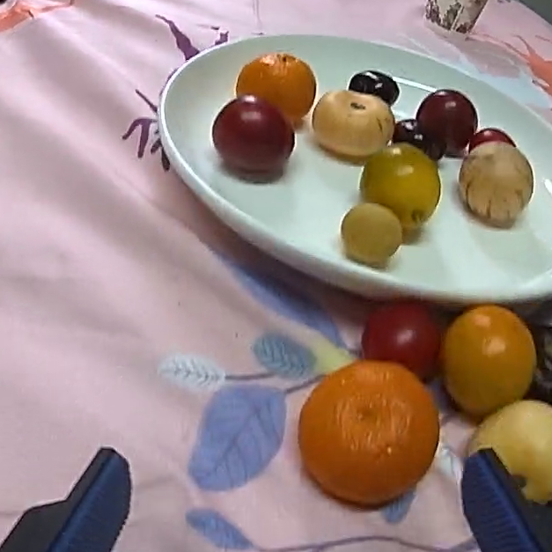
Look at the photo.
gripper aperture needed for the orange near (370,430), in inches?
1.8

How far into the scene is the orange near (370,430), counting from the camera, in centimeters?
15.8

